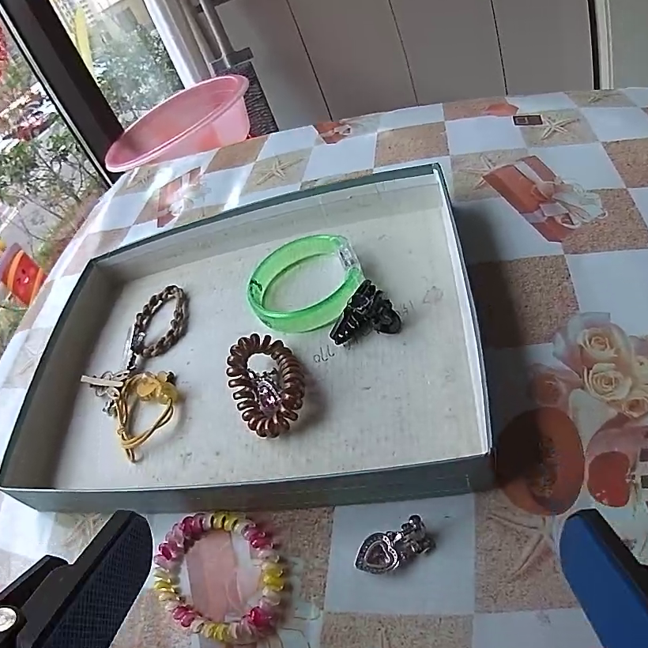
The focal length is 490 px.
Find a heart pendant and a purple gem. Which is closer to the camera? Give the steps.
Heart pendant: pixel (395, 547), depth ≈ 19.4 cm
Purple gem: pixel (266, 397), depth ≈ 24.9 cm
Comparison: 19.4 < 24.9
Answer: heart pendant
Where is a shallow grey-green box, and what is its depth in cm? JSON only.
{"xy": [241, 495], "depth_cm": 20.8}
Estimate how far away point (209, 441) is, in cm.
25.6
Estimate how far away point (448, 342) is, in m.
0.251
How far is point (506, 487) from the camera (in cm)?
20.2
